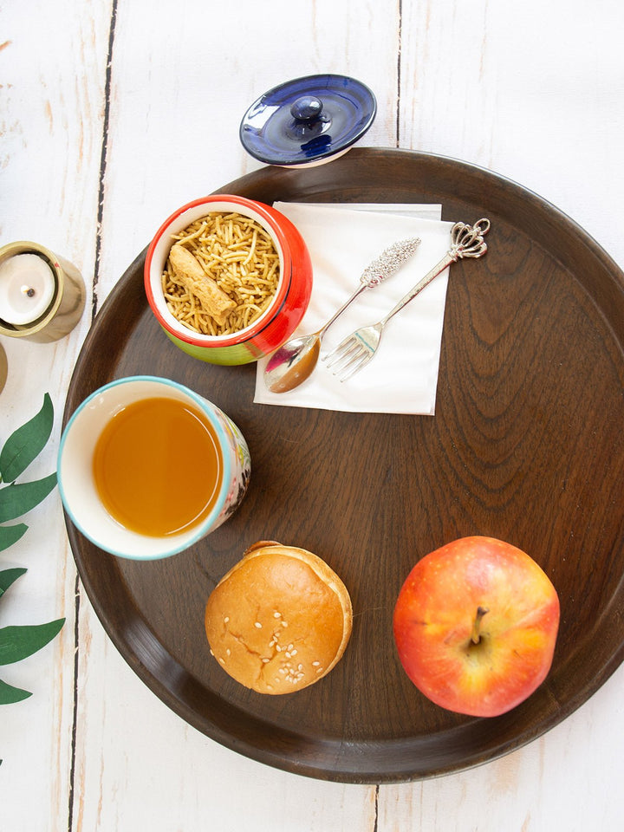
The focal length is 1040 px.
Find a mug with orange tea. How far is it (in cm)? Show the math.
Location: (150, 468)
Opposite edges: (58, 471), (249, 463)
Apparent size = √((249 − 58)² + (471 − 463)²) = 191 px
Actual size ≈ 10.1 cm
Distance from the camera = focal length × actual size ÷ apparent size = 1040 × 10.1 ÷ 191 = 55.0 cm
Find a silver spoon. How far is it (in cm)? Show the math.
Location: (309, 345)
Opposite edges: (268, 388), (413, 237)
Apparent size = √((413 − 268)² + (388 − 237)²) = 209 px
Actual size ≈ 11.5 cm
Distance from the camera = focal length × actual size ÷ apparent size = 1040 × 11.5 ÷ 209 = 57.2 cm
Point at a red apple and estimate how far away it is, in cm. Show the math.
Location: (477, 627)
Opposite edges: (475, 715), (477, 536)
Apparent size = √((477 − 475)² + (715 − 536)²) = 179 px
Actual size ≈ 8.7 cm
Distance from the camera = focal length × actual size ÷ apparent size = 1040 × 8.7 ÷ 179 = 50.5 cm
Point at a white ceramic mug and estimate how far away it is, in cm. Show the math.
Location: (86, 484)
Opposite edges: (58, 470), (249, 466)
Apparent size = √((249 − 58)² + (470 − 466)²) = 191 px
Actual size ≈ 9.7 cm
Distance from the camera = focal length × actual size ÷ apparent size = 1040 × 9.7 ÷ 191 = 52.8 cm
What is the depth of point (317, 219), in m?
0.578
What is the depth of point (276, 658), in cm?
53.0
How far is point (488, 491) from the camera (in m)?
0.558
